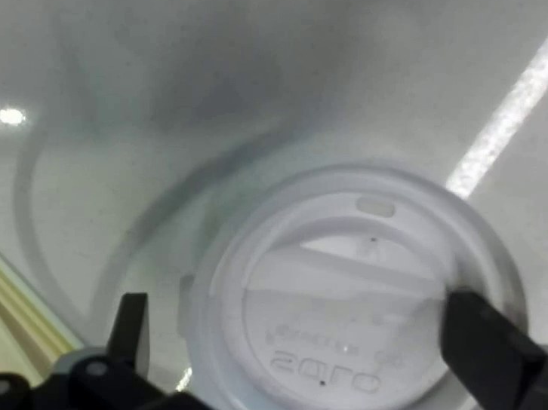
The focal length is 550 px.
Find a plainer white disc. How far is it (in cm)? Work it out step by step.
Location: (334, 268)
Edge pixels: (191, 303), (522, 297)
Size in the image = sqrt((522 - 191)^2 + (303 - 297)^2) = 331 px
Real size ≈ 9.7 cm
Distance from the camera = focal length * real size / size in the image = 550 * 9.7 / 331 = 16.1 cm
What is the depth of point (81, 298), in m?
0.185
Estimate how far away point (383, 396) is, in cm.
17.1
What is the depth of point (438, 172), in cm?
15.8
